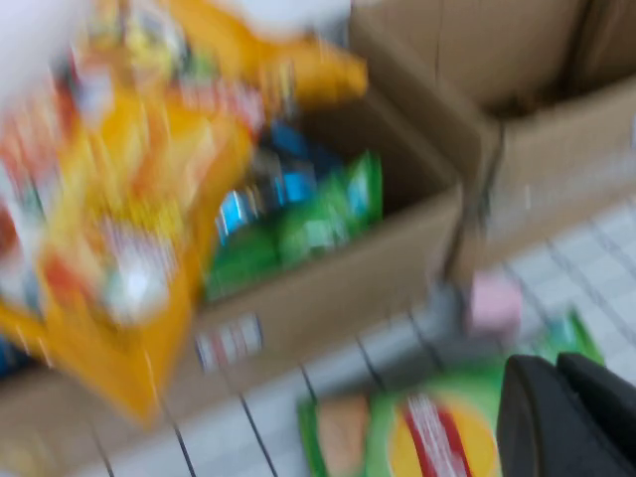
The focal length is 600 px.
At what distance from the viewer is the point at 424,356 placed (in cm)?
44.4

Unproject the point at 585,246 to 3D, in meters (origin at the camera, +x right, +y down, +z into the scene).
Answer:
(0.228, 0.000, 0.508)

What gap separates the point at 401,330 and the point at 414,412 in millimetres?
109

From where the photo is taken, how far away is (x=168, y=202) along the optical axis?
27.0cm

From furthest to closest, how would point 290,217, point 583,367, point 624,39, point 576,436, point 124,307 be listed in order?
point 624,39, point 290,217, point 124,307, point 583,367, point 576,436

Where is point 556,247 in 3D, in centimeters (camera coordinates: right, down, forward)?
(20.3, 0.1, 50.7)

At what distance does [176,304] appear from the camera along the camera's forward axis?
0.884ft

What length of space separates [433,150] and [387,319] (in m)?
0.139

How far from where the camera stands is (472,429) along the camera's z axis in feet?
1.122

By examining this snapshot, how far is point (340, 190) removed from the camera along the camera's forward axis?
37.1cm

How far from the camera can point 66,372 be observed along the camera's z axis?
30.7 cm

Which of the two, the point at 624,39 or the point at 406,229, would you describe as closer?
the point at 406,229

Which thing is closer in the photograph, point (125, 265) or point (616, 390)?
point (616, 390)

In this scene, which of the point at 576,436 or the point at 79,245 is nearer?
the point at 576,436

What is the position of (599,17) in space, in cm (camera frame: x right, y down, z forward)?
(26.8, -21.6, 56.7)

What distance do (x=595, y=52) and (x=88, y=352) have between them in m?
0.552

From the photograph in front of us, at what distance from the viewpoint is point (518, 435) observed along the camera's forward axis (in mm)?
101

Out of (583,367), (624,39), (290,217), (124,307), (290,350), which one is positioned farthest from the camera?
(624,39)

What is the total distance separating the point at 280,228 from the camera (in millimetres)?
363

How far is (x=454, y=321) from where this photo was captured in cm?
46.2

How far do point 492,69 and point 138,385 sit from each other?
464 millimetres

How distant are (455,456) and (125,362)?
0.190m

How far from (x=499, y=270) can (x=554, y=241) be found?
60mm
